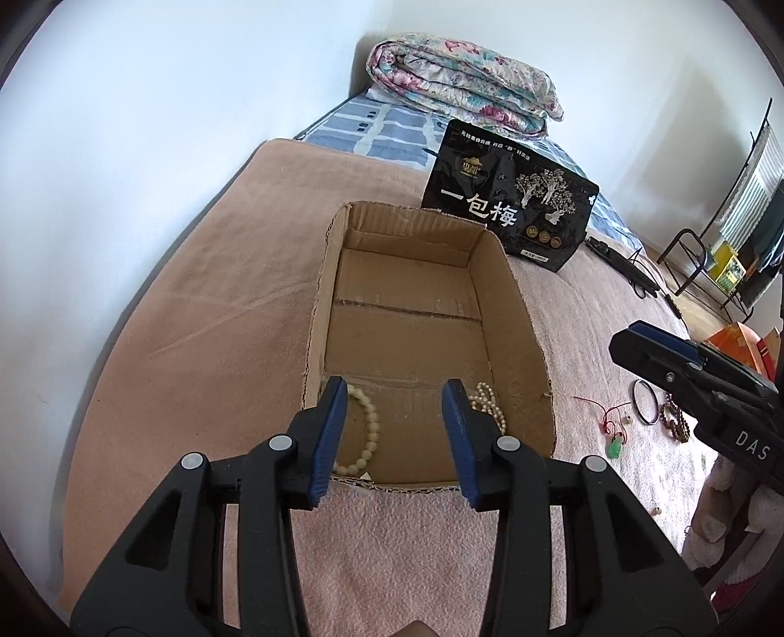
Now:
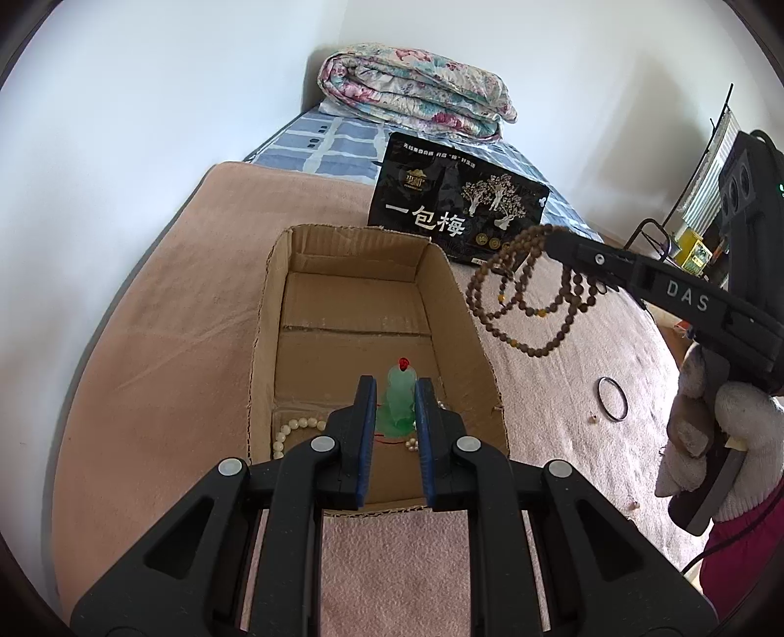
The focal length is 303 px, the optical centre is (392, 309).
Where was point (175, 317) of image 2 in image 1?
[223, 284]
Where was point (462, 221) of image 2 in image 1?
[514, 212]
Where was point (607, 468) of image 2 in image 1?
[635, 470]
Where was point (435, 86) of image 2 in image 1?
[484, 79]
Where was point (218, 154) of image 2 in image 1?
[269, 131]
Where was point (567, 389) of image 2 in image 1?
[605, 386]
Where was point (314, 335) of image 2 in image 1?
[368, 311]
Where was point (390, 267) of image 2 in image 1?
[444, 251]
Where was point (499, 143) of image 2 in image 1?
[545, 141]
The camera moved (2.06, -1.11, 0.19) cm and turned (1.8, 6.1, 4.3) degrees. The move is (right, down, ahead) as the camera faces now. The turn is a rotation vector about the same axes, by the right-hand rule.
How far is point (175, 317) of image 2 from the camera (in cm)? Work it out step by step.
Match in image 1: (223, 284)
Lens distortion: too large to triangulate
Estimated depth ≈ 24.9 cm
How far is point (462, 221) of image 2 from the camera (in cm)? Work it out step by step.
Match in image 1: (514, 212)
Lens distortion: too large to triangulate
Estimated depth ≈ 39.3 cm
